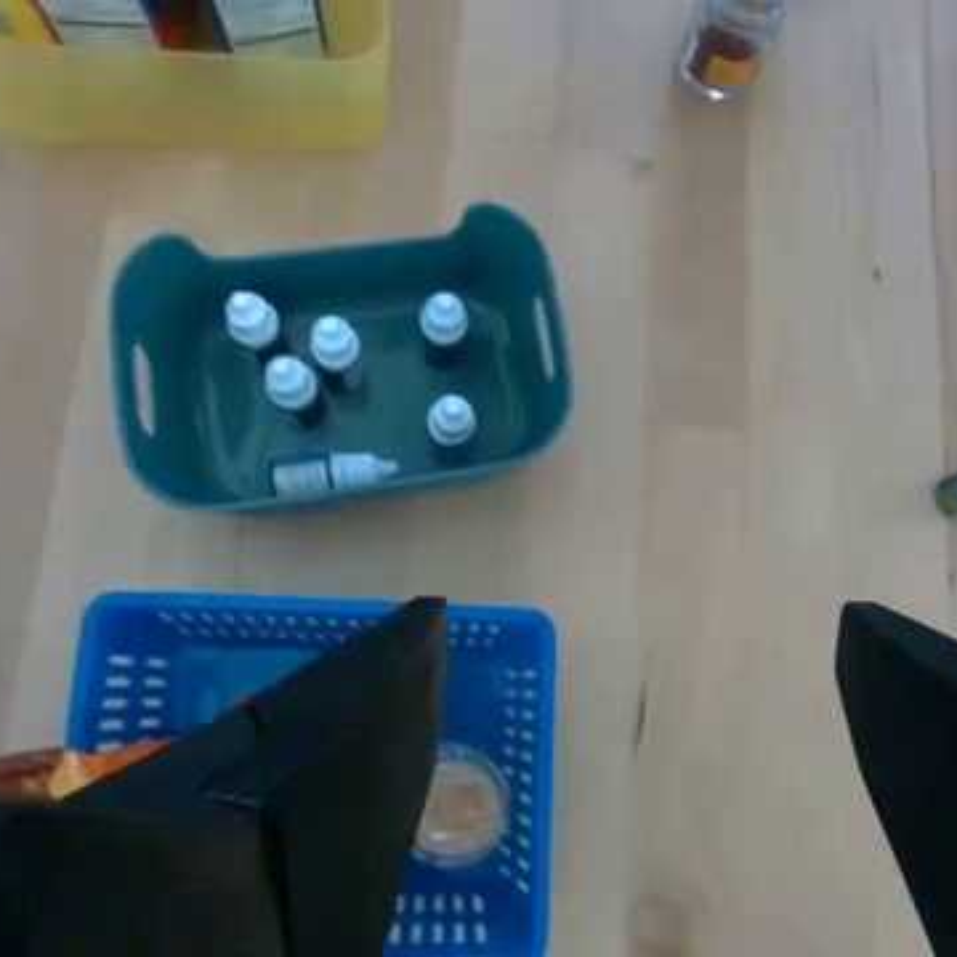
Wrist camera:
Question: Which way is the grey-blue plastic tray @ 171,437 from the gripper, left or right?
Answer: Left

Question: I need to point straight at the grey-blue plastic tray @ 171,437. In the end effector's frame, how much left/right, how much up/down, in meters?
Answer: Left: 0.156 m / down: 0.036 m

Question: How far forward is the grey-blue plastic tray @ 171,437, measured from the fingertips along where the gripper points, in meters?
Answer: About 0.209 m

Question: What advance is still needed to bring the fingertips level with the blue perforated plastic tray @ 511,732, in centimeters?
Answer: About 17.2 cm

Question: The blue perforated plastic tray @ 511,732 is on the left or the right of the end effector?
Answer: Left

